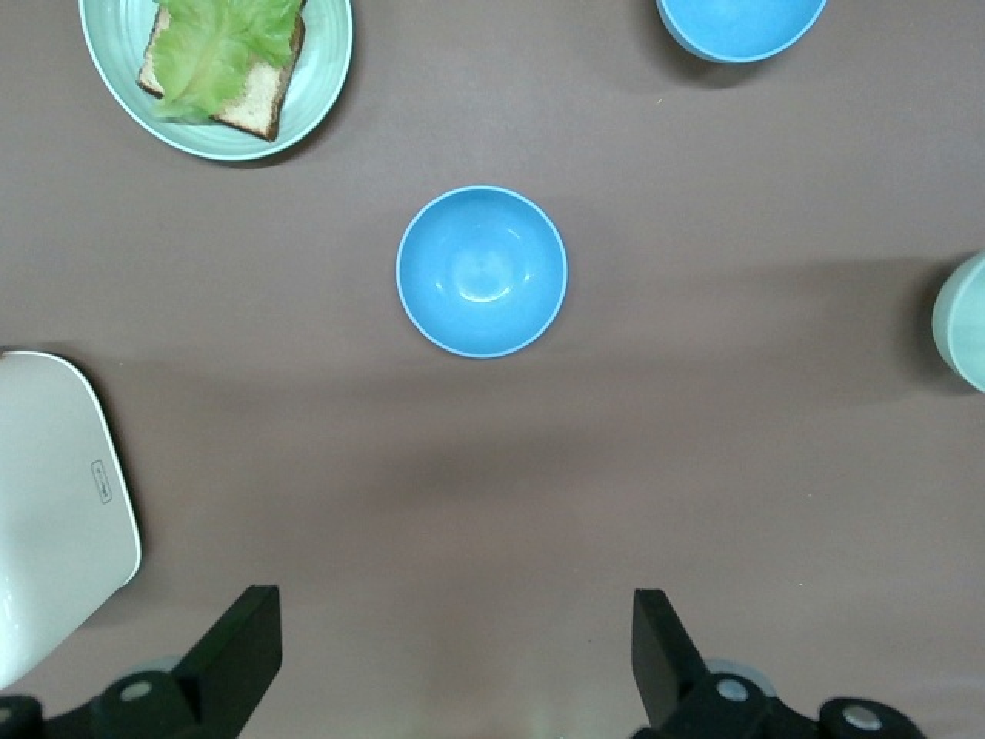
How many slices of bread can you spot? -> One slice
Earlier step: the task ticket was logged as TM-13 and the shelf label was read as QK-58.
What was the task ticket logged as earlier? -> The task ticket was logged as TM-13.
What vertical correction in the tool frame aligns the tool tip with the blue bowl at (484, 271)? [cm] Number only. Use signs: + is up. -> +12.0
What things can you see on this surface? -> Bowls, a plate, bread, lettuce, a white rounded object
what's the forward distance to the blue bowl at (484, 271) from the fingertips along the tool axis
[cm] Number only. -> 35.1
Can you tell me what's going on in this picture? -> A two-fingered black gripper is above a grayish-brown surface with dishes, bread topped with lettuce, and a white rounded object on it.
